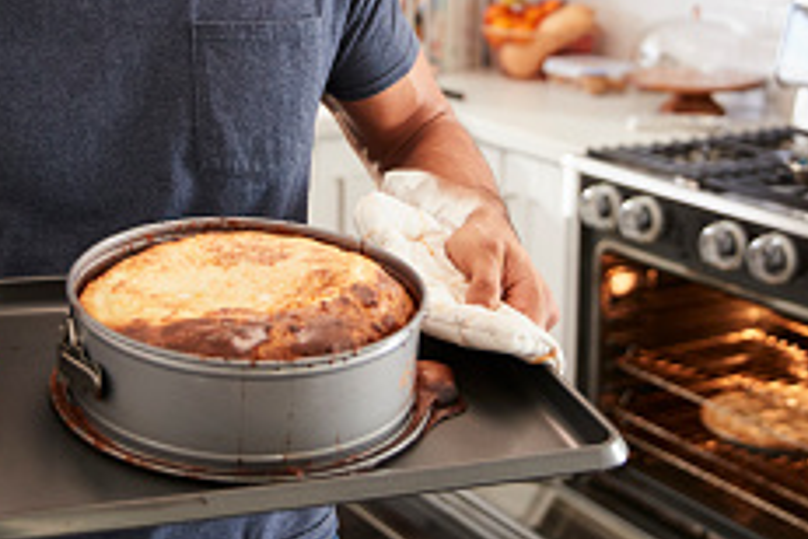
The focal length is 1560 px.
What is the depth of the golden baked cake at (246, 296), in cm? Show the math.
Edges: (75, 294), (411, 296)
True size ≈ 25.9 cm
Apparent size = sqrt((411 - 75)^2 + (296 - 294)^2) = 336 px
Depth = focal length * true size / apparent size = 1560 * 25.9 / 336 = 120.2 cm
